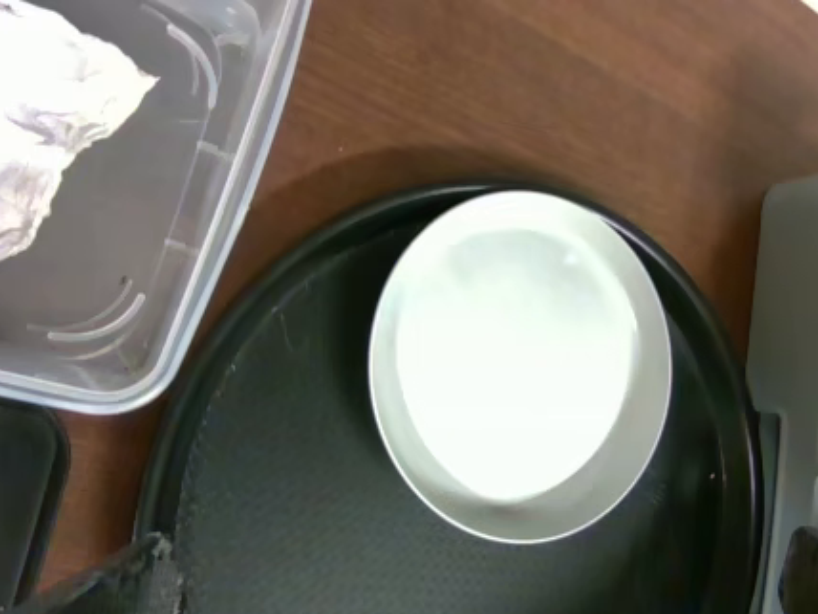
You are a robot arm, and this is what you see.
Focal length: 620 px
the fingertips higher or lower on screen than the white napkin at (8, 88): lower
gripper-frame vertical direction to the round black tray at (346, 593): down
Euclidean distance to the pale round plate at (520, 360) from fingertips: 25.9 cm
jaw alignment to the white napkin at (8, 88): left by 17.5 cm, then up by 5.8 cm
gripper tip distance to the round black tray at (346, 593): 23.3 cm
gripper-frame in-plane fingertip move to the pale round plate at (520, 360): right by 1.9 cm, then down by 9.0 cm
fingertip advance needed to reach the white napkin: 17.1 cm
